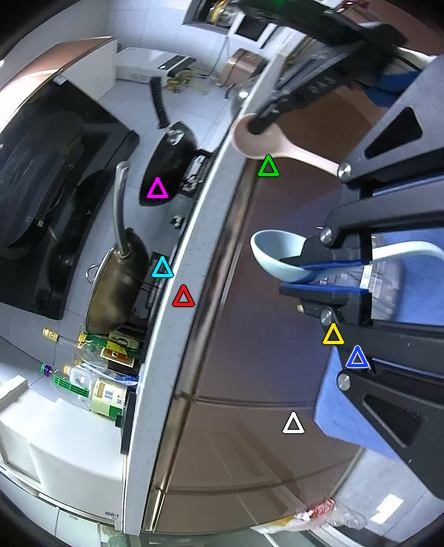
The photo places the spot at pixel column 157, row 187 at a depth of 0.542 metres.
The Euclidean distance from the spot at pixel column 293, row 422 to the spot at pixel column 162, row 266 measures 0.525 metres.
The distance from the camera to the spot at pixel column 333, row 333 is 0.073 metres.
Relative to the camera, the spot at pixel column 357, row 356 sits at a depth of 0.064 metres.
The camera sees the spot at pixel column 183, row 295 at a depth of 0.278 metres.
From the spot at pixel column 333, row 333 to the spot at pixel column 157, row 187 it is 0.599 metres.
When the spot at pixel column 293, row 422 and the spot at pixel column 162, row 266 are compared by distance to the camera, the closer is the spot at pixel column 293, row 422.
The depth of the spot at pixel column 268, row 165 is 0.359 metres.
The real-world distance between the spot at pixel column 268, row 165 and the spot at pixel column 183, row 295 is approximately 0.287 metres.
